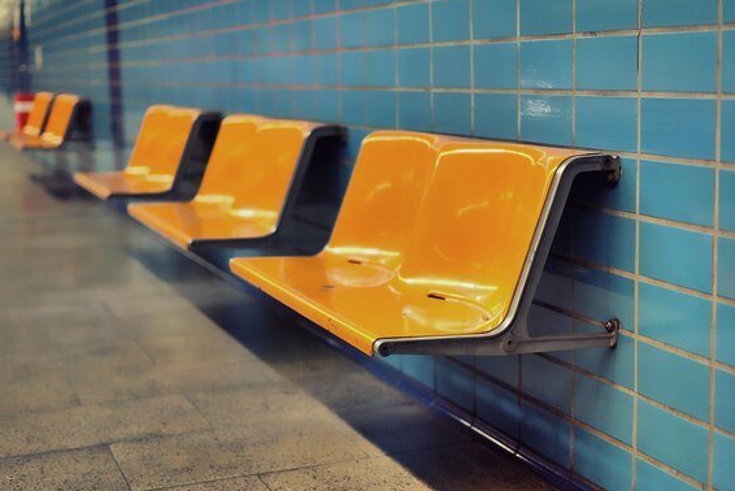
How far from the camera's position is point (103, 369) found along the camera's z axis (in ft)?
12.6

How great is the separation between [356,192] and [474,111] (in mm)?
502

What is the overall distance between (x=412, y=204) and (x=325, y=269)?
0.32 metres

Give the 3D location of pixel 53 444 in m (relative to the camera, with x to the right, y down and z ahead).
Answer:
(-0.88, 0.56, 3.04)

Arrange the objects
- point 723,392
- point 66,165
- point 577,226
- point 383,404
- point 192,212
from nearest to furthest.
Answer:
point 723,392, point 577,226, point 383,404, point 192,212, point 66,165

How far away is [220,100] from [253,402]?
2.56 m

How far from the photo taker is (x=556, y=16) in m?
2.68

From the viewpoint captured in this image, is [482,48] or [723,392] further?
[482,48]

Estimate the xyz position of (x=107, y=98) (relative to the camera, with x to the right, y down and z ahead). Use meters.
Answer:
(-2.03, -1.15, 8.52)

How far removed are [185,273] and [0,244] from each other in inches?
61.2

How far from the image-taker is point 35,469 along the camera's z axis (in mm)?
2839

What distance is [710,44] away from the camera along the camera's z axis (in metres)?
2.17

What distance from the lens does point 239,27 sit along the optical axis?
5.22m

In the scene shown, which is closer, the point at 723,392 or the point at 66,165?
the point at 723,392

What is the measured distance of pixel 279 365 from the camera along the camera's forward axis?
391 centimetres

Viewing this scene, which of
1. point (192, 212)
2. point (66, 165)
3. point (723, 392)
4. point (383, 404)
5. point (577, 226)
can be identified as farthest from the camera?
point (66, 165)

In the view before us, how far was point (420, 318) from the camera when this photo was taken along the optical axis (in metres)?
2.52

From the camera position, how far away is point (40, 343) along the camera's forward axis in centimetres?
422

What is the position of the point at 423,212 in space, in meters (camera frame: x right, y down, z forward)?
(0.16, -0.09, 3.01)

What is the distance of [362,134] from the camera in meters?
3.94

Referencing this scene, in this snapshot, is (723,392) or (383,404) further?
(383,404)

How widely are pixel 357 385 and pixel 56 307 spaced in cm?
183

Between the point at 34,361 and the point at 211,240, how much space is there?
0.81m
